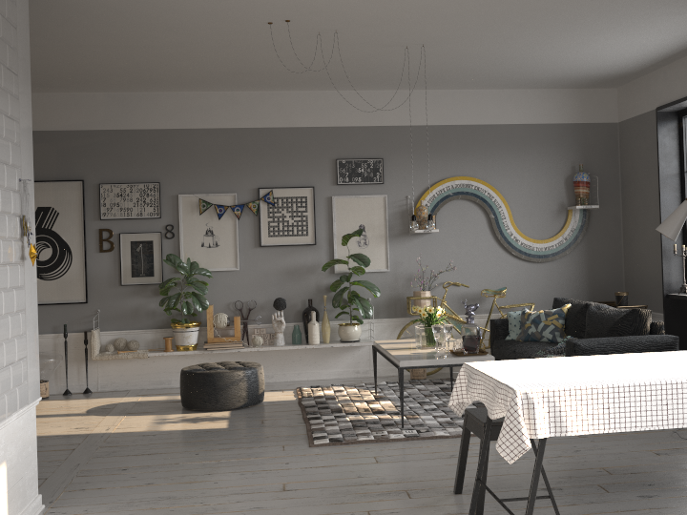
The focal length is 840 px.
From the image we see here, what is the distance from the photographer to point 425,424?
6237 millimetres

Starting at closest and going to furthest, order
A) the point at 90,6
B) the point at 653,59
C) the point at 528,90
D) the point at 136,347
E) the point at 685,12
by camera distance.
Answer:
1. the point at 90,6
2. the point at 685,12
3. the point at 653,59
4. the point at 136,347
5. the point at 528,90

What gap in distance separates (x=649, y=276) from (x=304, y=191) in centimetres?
364

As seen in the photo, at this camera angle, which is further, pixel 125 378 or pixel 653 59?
pixel 125 378

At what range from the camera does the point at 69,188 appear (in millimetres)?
8515

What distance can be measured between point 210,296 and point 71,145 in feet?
6.72

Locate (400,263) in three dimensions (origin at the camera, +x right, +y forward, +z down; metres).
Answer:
(0.60, 8.87, 0.06)

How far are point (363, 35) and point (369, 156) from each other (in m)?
2.38

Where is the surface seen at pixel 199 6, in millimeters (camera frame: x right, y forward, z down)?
(-963, 5672, -1688)

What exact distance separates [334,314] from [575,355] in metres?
3.14

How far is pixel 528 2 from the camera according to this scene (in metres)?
5.76

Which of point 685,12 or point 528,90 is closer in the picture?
point 685,12

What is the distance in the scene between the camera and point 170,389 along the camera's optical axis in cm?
851

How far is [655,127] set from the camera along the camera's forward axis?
27.0ft

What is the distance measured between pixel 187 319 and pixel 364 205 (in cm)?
213

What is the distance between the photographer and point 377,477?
493 centimetres

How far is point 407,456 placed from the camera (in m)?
5.40

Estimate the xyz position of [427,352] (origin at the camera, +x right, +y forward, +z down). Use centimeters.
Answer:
(66, 659, 74)

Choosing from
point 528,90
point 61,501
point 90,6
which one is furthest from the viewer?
point 528,90

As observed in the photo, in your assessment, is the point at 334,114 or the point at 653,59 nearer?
the point at 653,59

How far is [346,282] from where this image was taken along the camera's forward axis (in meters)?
8.82

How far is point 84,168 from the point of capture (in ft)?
28.1

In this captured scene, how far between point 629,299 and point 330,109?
3.80 m
